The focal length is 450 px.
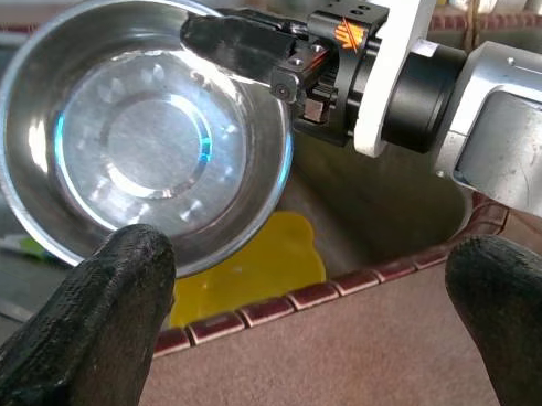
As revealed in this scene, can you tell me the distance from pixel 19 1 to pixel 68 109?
0.266 m

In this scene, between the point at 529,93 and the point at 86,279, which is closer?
the point at 86,279

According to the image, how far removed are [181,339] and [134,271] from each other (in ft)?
0.259

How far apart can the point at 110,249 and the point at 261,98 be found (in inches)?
6.50

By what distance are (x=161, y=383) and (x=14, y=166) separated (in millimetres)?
136

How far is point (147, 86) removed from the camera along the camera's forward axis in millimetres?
237

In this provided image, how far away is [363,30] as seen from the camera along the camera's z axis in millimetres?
182

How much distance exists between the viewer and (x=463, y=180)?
19.0cm

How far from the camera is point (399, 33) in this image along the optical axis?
0.565ft

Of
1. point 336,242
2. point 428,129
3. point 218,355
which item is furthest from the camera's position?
point 336,242

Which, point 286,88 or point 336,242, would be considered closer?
point 286,88

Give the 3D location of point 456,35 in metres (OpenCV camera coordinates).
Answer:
(0.238, -0.215, 0.570)

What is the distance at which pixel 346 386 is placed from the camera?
0.142 meters

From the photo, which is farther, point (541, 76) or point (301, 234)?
point (301, 234)

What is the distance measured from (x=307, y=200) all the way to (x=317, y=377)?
31.3 centimetres

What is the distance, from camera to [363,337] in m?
0.158

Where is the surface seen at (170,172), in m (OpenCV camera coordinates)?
(-0.054, -0.016, 0.240)

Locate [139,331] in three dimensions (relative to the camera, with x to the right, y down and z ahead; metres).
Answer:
(-0.024, 0.024, 0.081)

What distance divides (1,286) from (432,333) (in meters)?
0.341

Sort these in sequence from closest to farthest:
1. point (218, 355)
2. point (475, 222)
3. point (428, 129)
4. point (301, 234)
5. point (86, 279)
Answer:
point (86, 279) < point (218, 355) < point (428, 129) < point (475, 222) < point (301, 234)

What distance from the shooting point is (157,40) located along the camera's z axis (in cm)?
23.1

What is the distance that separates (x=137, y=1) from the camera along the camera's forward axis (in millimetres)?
219

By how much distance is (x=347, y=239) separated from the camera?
40.4 centimetres
